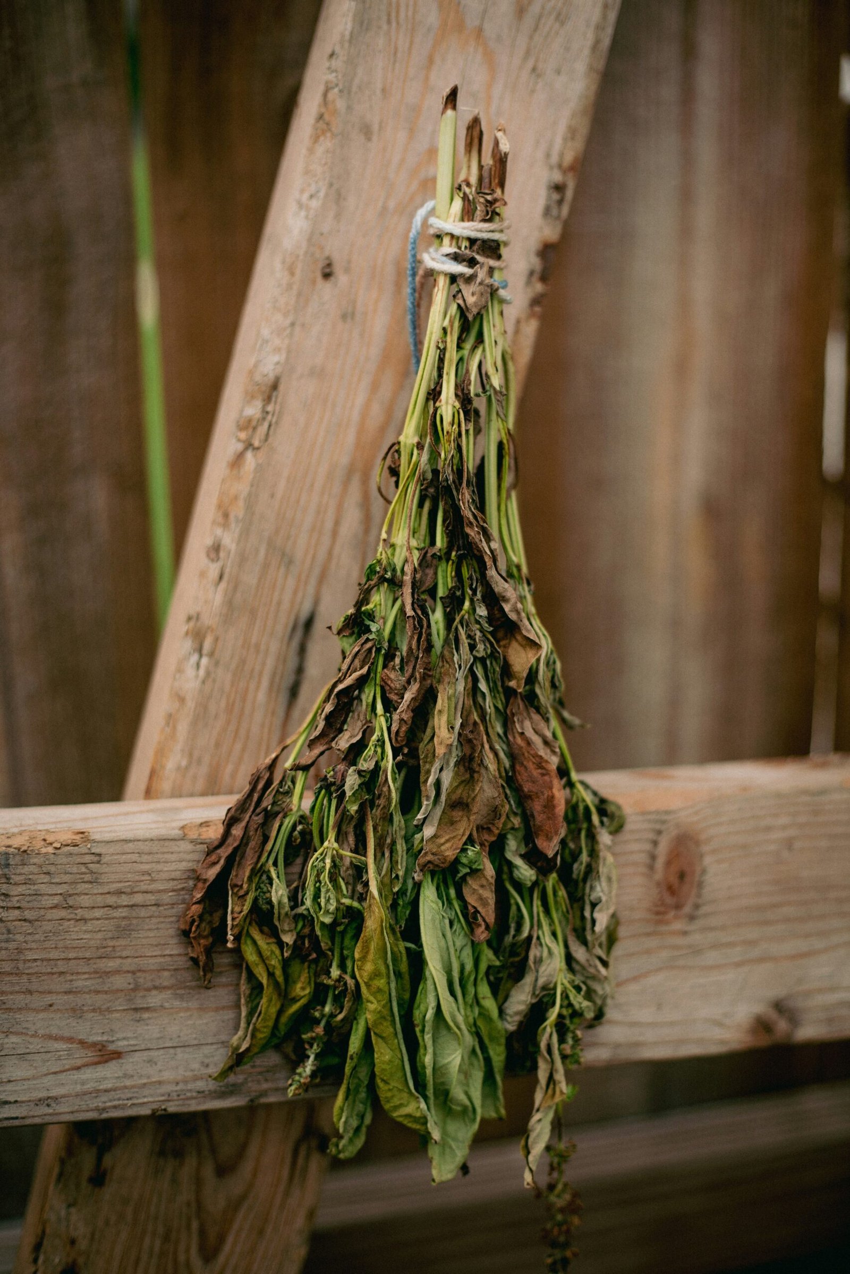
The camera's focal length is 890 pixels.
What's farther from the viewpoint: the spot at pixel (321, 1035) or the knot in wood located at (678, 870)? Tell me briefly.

The knot in wood located at (678, 870) is further away.

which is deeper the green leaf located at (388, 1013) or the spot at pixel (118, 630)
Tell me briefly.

The spot at pixel (118, 630) is further away.

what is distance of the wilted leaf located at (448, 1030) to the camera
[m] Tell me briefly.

Roughly 0.256 m.

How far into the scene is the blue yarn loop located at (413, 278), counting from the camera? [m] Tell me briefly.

Somewhere near 0.282 m.

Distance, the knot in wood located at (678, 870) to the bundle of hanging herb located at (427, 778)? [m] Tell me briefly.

Roughly 0.123 m in a straight line.

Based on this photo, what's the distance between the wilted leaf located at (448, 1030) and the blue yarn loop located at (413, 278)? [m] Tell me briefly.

Somewhere around 0.229 m.

